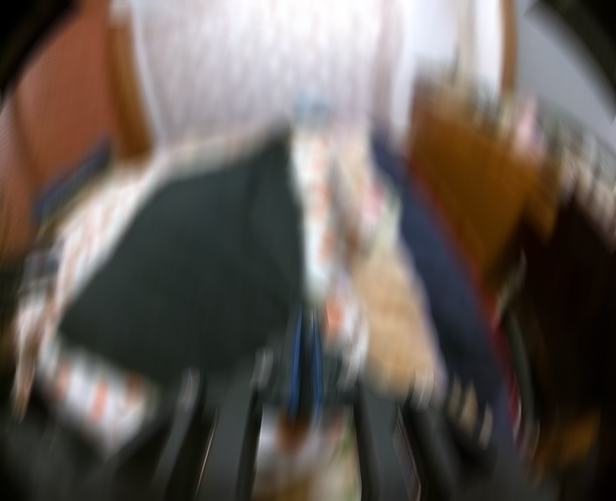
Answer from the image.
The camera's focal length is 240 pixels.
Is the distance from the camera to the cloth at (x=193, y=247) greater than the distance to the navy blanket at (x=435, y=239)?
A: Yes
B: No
B
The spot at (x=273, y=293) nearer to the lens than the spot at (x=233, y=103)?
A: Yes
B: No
A
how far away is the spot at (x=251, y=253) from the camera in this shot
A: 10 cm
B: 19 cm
B
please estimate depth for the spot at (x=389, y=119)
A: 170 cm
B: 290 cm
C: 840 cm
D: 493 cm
A
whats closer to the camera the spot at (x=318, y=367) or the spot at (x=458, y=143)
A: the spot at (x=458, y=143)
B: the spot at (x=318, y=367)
B
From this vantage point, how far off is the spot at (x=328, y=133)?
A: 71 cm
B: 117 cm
B
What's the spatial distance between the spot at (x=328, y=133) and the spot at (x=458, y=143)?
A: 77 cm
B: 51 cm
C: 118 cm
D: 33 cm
A
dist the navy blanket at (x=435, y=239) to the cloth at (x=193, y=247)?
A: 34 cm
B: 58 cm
B
